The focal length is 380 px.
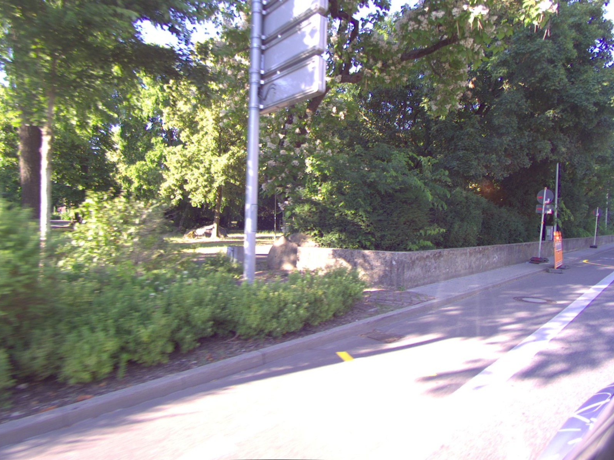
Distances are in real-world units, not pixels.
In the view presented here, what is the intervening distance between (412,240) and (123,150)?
29.9 meters

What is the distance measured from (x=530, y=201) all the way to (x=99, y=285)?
2245cm

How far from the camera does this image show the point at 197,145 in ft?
78.4

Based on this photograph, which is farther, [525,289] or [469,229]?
[469,229]

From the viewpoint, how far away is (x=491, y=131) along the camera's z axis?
54.3 ft

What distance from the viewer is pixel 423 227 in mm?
11026

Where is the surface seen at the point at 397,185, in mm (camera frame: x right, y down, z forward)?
(2296, -1101, 9903)

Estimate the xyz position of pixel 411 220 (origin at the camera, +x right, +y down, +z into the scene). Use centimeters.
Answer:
(286, -25, 1069)

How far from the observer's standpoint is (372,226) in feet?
32.7

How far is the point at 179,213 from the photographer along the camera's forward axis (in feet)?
115

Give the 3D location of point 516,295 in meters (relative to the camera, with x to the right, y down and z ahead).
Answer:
(4.54, 1.37, 8.67)

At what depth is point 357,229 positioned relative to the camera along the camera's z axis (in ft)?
33.2

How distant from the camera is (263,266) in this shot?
11.5 metres

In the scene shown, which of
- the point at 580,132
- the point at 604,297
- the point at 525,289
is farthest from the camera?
the point at 580,132

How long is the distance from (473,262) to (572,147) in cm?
1066

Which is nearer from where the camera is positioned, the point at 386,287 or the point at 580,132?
the point at 386,287

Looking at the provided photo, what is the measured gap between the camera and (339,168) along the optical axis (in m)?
10.3

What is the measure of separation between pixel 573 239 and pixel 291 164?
20.1m

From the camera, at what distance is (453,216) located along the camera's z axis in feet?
47.5

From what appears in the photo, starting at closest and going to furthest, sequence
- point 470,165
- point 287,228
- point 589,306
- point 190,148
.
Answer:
point 589,306, point 287,228, point 470,165, point 190,148

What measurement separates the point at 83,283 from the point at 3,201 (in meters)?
1.50

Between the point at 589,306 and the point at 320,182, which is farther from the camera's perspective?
the point at 320,182

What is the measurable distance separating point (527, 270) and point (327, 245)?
6866mm
